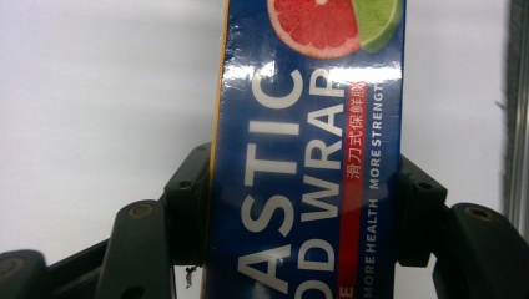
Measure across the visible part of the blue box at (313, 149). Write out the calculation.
True size ≈ 5.4 cm
Edges: (212, 145), (399, 153)
Size in the image = √((399 - 212)² + (153 - 145)²) = 187 px
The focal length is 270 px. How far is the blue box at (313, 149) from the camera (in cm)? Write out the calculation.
Depth = focal length × true size / size in the image = 270 × 5.4 / 187 = 7.8 cm
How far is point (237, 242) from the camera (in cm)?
7.8
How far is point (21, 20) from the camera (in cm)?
13.3
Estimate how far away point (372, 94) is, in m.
0.078
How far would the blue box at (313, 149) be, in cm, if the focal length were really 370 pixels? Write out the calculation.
Depth = focal length × true size / size in the image = 370 × 5.4 / 187 = 10.7 cm
